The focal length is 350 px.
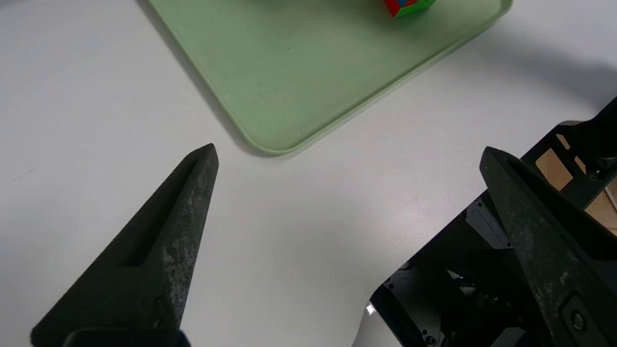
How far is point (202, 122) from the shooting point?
306mm

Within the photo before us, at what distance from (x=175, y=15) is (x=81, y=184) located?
166mm

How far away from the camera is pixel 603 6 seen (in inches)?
18.45

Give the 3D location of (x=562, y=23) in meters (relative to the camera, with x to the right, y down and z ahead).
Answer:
(0.332, -0.195, 0.441)

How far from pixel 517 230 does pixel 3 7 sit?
387 millimetres

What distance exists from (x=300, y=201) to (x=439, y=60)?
222 mm

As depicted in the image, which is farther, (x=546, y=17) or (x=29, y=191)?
(x=546, y=17)

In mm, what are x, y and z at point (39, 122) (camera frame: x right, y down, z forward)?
(-206, -39, 277)

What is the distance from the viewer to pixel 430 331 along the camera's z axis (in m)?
0.444

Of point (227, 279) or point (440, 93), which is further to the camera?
point (440, 93)

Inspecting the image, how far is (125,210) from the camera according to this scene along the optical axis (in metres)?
0.278

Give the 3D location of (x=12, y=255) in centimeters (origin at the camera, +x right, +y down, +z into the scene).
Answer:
(-20.7, 5.8, 25.5)

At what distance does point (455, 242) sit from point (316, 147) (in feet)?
0.760

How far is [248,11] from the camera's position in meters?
0.336

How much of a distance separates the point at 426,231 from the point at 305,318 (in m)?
0.138

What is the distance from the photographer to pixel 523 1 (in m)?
0.433

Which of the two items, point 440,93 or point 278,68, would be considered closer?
point 278,68

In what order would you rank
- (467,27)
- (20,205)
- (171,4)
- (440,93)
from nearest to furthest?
(20,205) < (171,4) < (440,93) < (467,27)

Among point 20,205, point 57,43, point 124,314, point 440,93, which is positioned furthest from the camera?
point 440,93

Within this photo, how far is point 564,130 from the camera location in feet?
1.742

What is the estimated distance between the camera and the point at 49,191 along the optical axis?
268mm

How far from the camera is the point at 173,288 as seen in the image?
8.6cm

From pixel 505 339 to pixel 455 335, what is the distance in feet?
0.190
